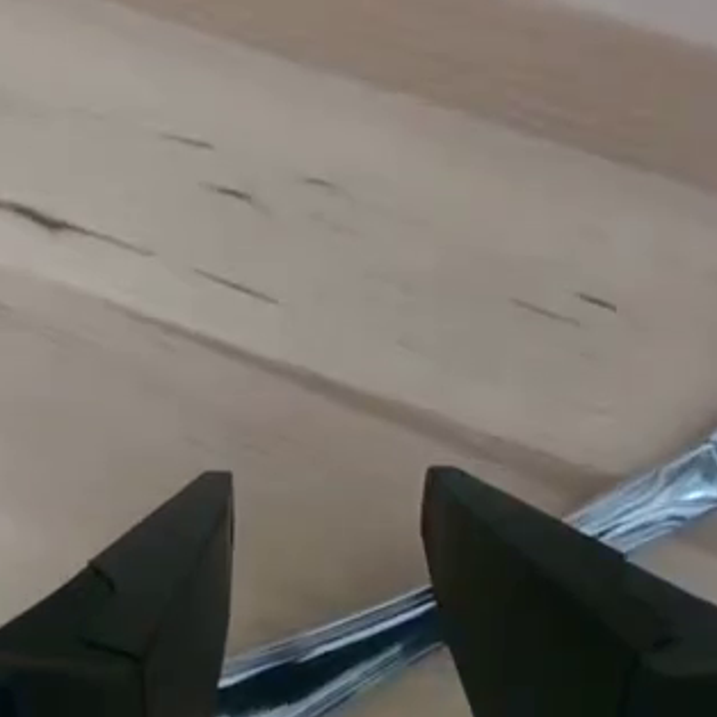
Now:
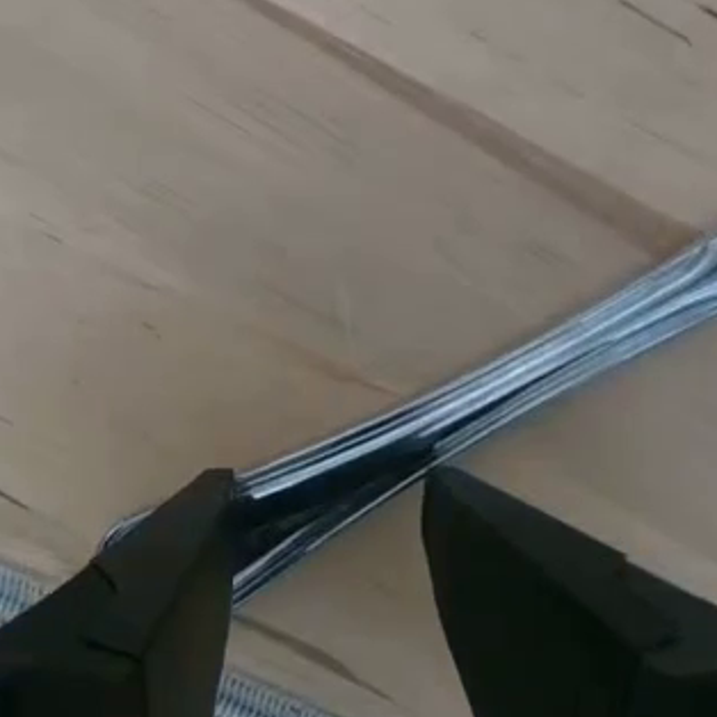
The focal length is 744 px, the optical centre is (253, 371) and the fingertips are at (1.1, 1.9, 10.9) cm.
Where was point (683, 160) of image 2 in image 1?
[603, 419]
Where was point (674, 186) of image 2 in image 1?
[590, 442]
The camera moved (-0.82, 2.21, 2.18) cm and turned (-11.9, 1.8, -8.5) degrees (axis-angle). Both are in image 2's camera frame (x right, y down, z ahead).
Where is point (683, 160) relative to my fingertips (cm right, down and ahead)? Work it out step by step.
Match in image 1: (603, 419)
Lens distortion: small
Corrected for the turn = (603, 419) rotated by (11.9, -1.8, 8.5) degrees = (576, 314)
Shift in y = 314 - 160 = 154 px
Pixels from centre = 314 - 371 = -57 px
Depth = (focal length * move down - pixels from centre * move ahead) / shift = (744 * 2.21 - (-57) * 2.18) / 154 = (1644.24 - (-124.26)) / 154 = 1768.5 / 154 = 11.5 cm
Right of the camera = (x - centre x) * depth / focal length = (683 - 253) * 11.5 / 744 = 6.6 cm
Down from the camera = (y - centre y) * depth / focal length = (160 - 371) * 11.5 / 744 = -3.3 cm
Offset = (right, down, depth) - fingertips = (6.6, -3.3, 11.5) - (1.1, 1.9, 10.9) = (5.5, -5.2, 0.6) cm
Between the fingers? no
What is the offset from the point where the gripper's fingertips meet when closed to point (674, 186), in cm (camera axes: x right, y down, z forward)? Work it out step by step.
Match in image 1: (590, 442)
Lens distortion: small
Corrected for the turn = (590, 442) rotated by (11.9, -1.8, 8.5) degrees = (558, 334)
Shift in y = 334 - 186 = 148 px
Pixels from centre = 334 - 371 = -37 px
Depth = (focal length * move down - pixels from centre * move ahead) / shift = (744 * 2.21 - (-37) * 2.18) / 148 = (1644.24 - (-80.66)) / 148 = 1724.9 / 148 = 11.7 cm
Right of the camera = (x - centre x) * depth / focal length = (674 - 253) * 11.7 / 744 = 6.6 cm
Down from the camera = (y - centre y) * depth / focal length = (186 - 371) * 11.7 / 744 = -2.9 cm
Offset = (right, down, depth) - fingertips = (6.6, -2.9, 11.7) - (1.1, 1.9, 10.9) = (5.5, -4.8, 0.8) cm
Between the fingers? no
